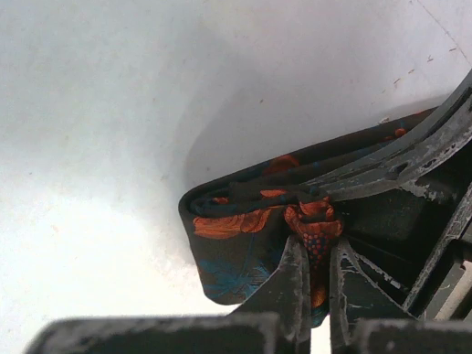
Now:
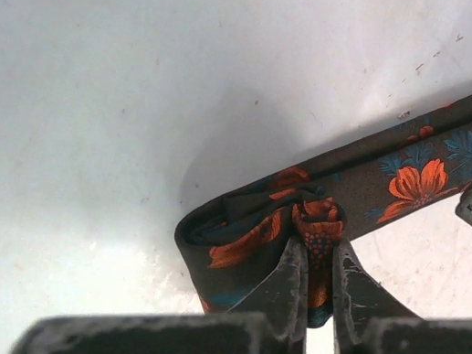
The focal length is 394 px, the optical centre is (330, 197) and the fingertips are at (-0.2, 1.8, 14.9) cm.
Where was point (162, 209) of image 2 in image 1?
[177, 186]
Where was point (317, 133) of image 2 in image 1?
[309, 129]
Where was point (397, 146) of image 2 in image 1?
[375, 141]
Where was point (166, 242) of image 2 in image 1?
[175, 215]
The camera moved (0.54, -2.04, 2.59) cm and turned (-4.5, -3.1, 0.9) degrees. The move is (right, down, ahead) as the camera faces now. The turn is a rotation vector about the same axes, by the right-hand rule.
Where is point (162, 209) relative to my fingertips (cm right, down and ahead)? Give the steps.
In image 1: (177, 186)
Lens distortion: small
Corrected for the turn = (177, 186) rotated by (4.5, 3.1, -0.9) degrees = (200, 158)
Parallax in y = 158 - 209 = -51 px
Pixels from centre = 158 - 197 = -39 px
Depth = (focal length · move down - pixels from centre · move ahead) / parallax = (394 · (-2.04) - (-39) · 2.59) / (-51) = (-803.76 - (-101.01)) / (-51) = -702.75 / (-51) = 13.8 cm
Right of the camera = (x - centre x) · depth / focal length = (162 - 330) · 13.8 / 394 = -5.9 cm
Down from the camera = (y - centre y) · depth / focal length = (209 - 197) · 13.8 / 394 = 0.4 cm
Offset = (right, down, depth) - fingertips = (-5.9, 0.4, 13.8) - (-0.2, 1.8, 14.9) = (-5.7, -1.4, -1.1) cm
Between the fingers? no
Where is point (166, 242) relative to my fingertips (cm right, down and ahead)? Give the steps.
In image 1: (175, 215)
Lens distortion: small
Corrected for the turn = (175, 215) rotated by (4.5, 3.1, -0.9) degrees = (199, 186)
Parallax in y = 186 - 242 = -56 px
Pixels from centre = 186 - 197 = -11 px
Depth = (focal length · move down - pixels from centre · move ahead) / parallax = (394 · (-2.04) - (-11) · 2.59) / (-56) = (-803.76 - (-28.49)) / (-56) = -775.27 / (-56) = 13.8 cm
Right of the camera = (x - centre x) · depth / focal length = (166 - 330) · 13.8 / 394 = -5.7 cm
Down from the camera = (y - centre y) · depth / focal length = (242 - 197) · 13.8 / 394 = 1.6 cm
Offset = (right, down, depth) - fingertips = (-5.7, 1.6, 13.8) - (-0.2, 1.8, 14.9) = (-5.5, -0.2, -1.1) cm
Between the fingers? no
